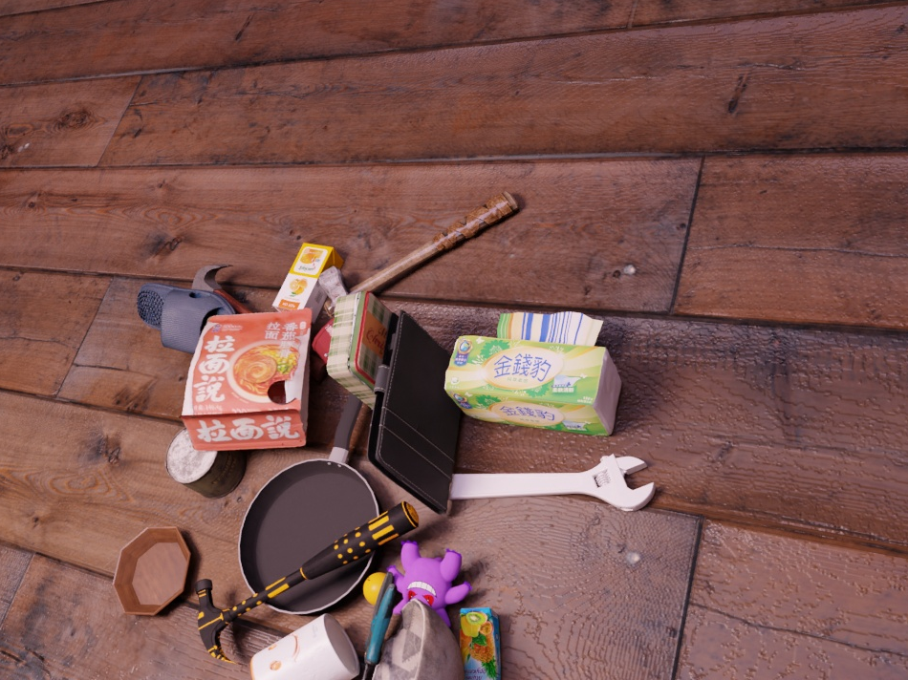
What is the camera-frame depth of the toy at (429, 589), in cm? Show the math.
Edge pixels: (386, 568), (471, 588)
Real span across the line of sight ~ 10.2 cm
Span in the image = sqrt((471 - 386)**2 + (588 - 568)**2) = 87 px
Focal length ~ 880 px
Depth = focal length * real span / span in the image = 880 * 10.2 / 87 = 103.2 cm
